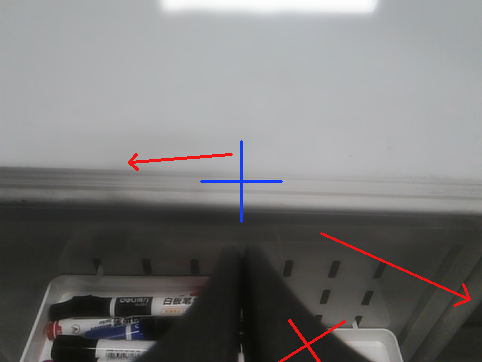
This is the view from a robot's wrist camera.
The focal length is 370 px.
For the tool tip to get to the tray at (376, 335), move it 13 cm to the right, 21 cm down and 19 cm forward.
